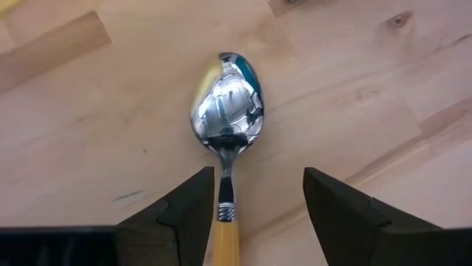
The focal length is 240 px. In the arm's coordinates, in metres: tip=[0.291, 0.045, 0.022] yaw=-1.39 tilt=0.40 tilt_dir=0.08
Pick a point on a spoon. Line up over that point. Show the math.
Spoon: at (226, 113)
Spot straight below the gripper: (252, 170)
Gap right in the image ≈ -0.015 m
Gap up in the image ≈ 0.032 m
Image right, in the arm's axes = (cos(yaw), sin(yaw)) = (cos(-1.39), sin(-1.39)) = (0.180, -0.984)
Image up, in the arm's axes = (-sin(yaw), cos(yaw)) = (0.984, 0.180)
Move = gap right * image right + gap up * image up = -0.015 * (0.180, -0.984) + 0.032 * (0.984, 0.180) = (0.029, 0.021) m
Goal = tip + move = (0.291, 0.045) + (0.029, 0.021) = (0.320, 0.066) m
Length of the move = sqrt(0.029^2 + 0.021^2) = 0.036 m
Already lined up (within 0.02 m)? 0.036 >= 0.02, so no
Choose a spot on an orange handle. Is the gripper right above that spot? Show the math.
Orange handle: at (225, 244)
Spot straight below the gripper: (252, 170)
Gap right in the image ≈ -0.016 m
Gap up in the image ≈ -0.040 m
Image right, in the arm's axes = (cos(yaw), sin(yaw)) = (cos(-1.39), sin(-1.39)) = (0.180, -0.984)
Image up, in the arm's axes = (-sin(yaw), cos(yaw)) = (0.984, 0.180)
Move = gap right * image right + gap up * image up = -0.016 * (0.180, -0.984) + (-0.040) * (0.984, 0.180) = (-0.042, 0.009) m
Goal = tip + move = (0.291, 0.045) + (-0.042, 0.009) = (0.249, 0.054) m
Length of the move = sqrt((-0.042)^2 + 0.009^2) = 0.043 m
Lined up (within 0.02 m)? 0.043 >= 0.02, so no
